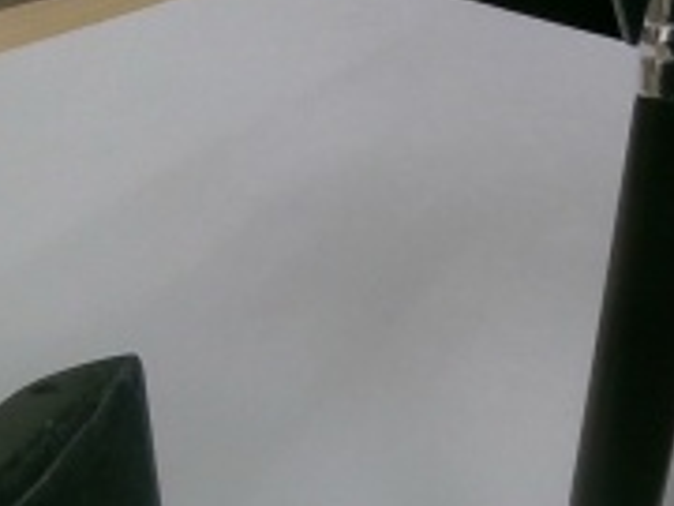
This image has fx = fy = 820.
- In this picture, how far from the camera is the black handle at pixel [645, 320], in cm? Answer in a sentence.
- The black handle at pixel [645, 320] is at a depth of 12.2 centimetres.
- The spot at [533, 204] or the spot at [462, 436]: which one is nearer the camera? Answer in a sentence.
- Measured from the camera, the closer of the spot at [533, 204] and the spot at [462, 436] is the spot at [462, 436].
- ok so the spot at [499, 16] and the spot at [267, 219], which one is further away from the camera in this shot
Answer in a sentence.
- Checking the spot at [499, 16] against the spot at [267, 219], the farther from the camera turns out to be the spot at [499, 16].
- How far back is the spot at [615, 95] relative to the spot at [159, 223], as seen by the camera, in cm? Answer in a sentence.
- Along the optical axis, the spot at [615, 95] is offset behind the spot at [159, 223] by 12.3 centimetres.
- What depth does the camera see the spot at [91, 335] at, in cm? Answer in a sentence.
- In camera coordinates, the spot at [91, 335] has a depth of 27.2 centimetres.
